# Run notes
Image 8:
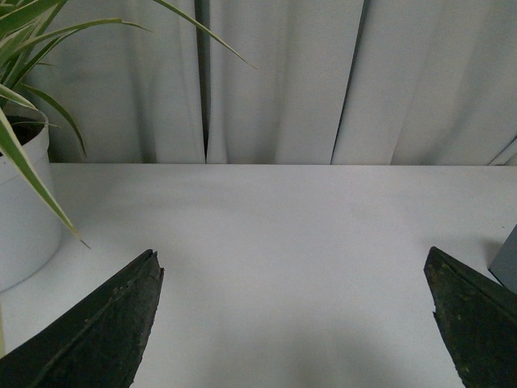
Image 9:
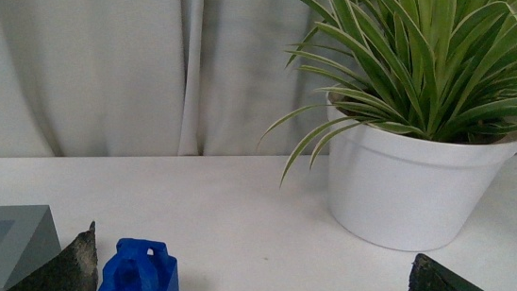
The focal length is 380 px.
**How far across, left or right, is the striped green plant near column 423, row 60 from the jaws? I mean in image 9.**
16.5cm to the right

